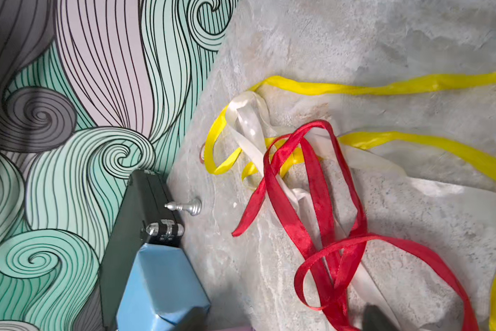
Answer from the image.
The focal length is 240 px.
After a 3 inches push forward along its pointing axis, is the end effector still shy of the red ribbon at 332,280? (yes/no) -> yes
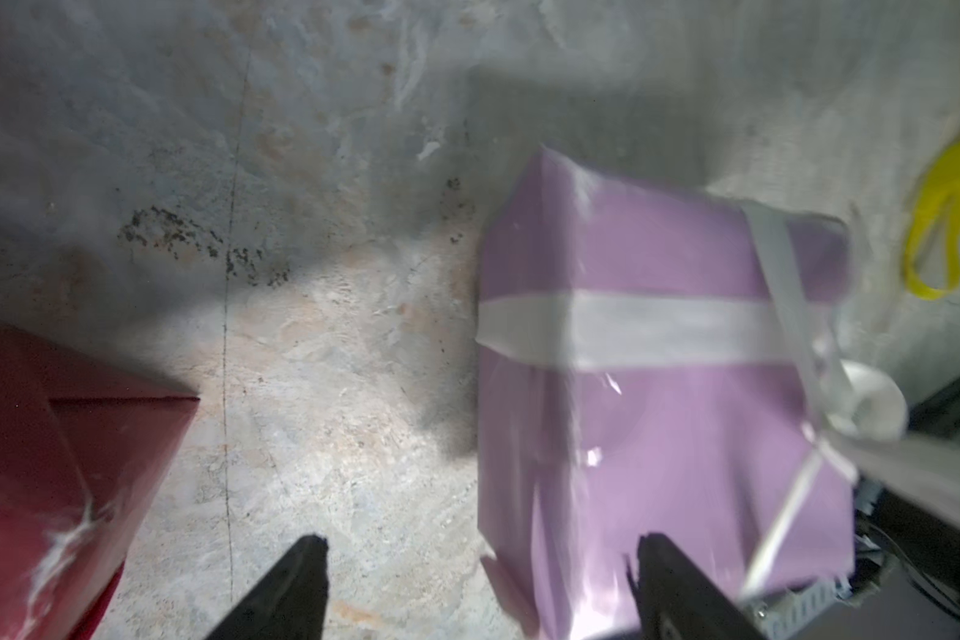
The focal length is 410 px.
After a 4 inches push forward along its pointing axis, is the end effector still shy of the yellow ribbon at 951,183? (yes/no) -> yes
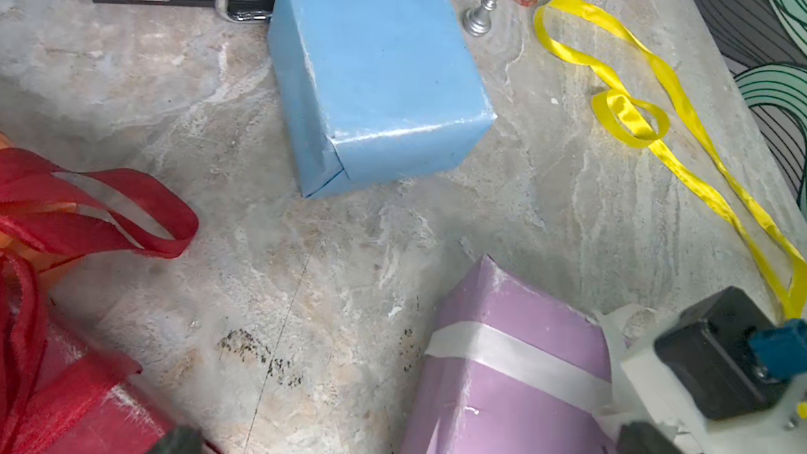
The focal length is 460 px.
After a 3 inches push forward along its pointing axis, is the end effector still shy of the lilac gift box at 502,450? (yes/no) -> yes
